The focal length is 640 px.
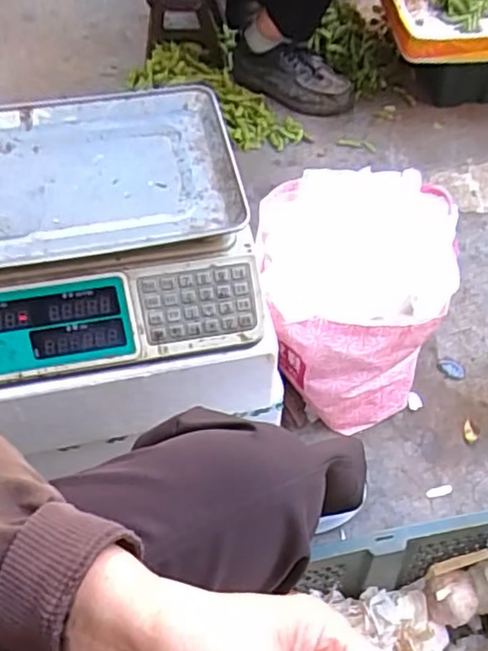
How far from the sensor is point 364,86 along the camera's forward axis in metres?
1.489

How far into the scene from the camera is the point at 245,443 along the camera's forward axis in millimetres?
427

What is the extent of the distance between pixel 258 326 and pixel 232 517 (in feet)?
1.099

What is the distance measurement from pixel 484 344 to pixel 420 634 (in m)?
0.598

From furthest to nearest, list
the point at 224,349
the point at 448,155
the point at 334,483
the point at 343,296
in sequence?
the point at 448,155 > the point at 343,296 > the point at 224,349 > the point at 334,483

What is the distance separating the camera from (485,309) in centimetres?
112.9

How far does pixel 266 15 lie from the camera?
1.348 m

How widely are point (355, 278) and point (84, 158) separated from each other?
0.359 m

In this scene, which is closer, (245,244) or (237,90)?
(245,244)

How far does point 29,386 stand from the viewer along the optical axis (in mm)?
688

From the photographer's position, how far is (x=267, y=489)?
0.410 meters

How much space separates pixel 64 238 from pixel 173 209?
12.1 centimetres

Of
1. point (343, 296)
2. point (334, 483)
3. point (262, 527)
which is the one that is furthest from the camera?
point (343, 296)

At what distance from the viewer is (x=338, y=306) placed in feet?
2.746

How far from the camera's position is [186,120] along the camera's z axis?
80.7cm

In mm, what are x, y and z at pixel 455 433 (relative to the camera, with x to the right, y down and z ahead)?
(331, 169, 964)

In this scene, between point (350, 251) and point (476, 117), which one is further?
point (476, 117)

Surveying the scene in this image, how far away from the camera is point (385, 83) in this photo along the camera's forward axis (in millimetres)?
1508

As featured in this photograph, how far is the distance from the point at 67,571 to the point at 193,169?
565 millimetres

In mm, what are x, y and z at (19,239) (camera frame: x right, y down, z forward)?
(-226, -82, 684)

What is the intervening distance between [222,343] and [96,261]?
0.154 m

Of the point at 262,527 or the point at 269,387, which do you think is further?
the point at 269,387

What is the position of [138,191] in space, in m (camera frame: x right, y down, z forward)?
(-0.114, -0.142, 0.740)
